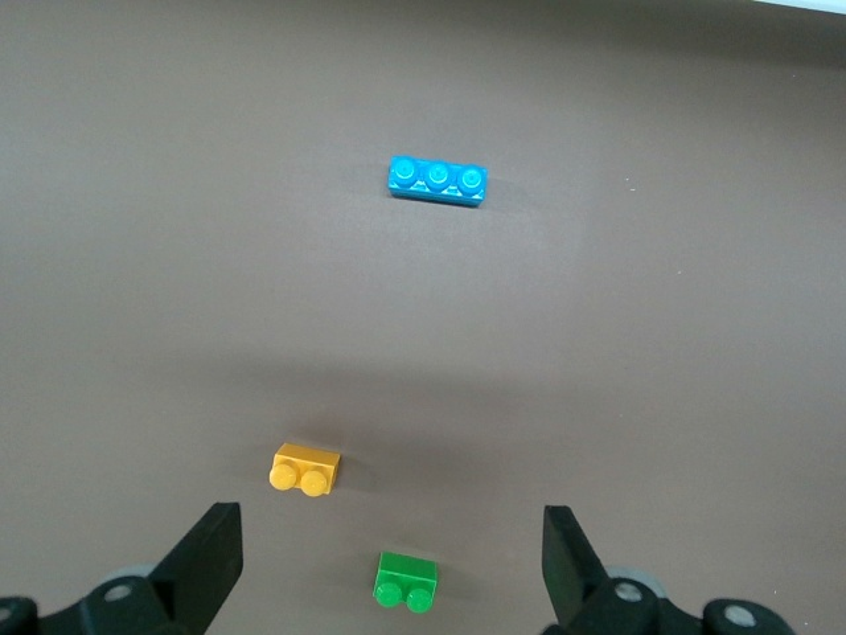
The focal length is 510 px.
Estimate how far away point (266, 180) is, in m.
0.534
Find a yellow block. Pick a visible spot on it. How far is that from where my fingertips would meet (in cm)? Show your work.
Where the fingertips would meet: at (394, 517), depth ≈ 16.4 cm
Yellow block: at (306, 471), depth ≈ 51.6 cm
Forward = object depth − fingertip depth = 51.6 − 16.4 = 35.2 cm
Right of the fingertips ≈ -11.2 cm
Down from the fingertips ≈ 8.7 cm
Distance = √(forward² + right² + down²) = √(35.2² + (-11.2)² + 8.7²) = 37.9 cm
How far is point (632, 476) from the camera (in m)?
0.568
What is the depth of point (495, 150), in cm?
53.7
